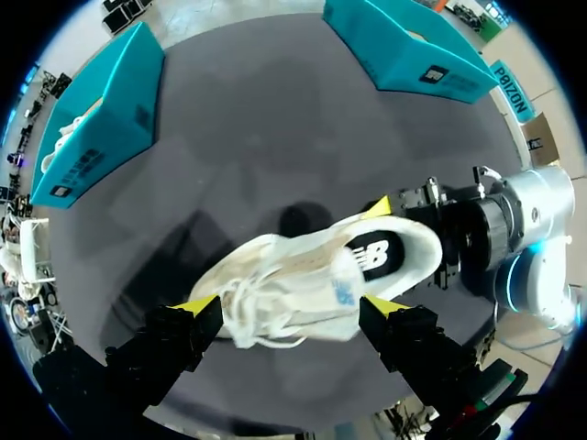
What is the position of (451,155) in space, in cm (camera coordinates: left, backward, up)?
(-31.4, -26.5, 13.6)

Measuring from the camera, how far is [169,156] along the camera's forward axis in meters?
0.249

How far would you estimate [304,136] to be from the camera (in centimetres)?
25.6

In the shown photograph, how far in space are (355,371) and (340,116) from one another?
16.38 inches

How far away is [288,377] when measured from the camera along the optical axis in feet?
0.794

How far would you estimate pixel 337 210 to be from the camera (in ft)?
0.834

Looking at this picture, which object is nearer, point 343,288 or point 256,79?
point 343,288

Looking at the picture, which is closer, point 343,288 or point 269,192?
point 343,288

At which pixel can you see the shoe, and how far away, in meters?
(312,285), 0.150 meters

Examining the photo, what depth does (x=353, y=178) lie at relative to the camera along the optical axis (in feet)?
0.840

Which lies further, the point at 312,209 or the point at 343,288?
the point at 312,209

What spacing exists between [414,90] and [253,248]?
41.2 centimetres

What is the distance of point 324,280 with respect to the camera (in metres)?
0.146

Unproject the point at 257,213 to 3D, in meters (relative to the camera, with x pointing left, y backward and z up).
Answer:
(0.045, -0.250, 0.015)

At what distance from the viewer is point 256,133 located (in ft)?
0.834

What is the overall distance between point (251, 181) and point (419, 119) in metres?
0.324

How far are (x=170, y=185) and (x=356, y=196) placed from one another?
27.3cm

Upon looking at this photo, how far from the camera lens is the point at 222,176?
0.251 metres
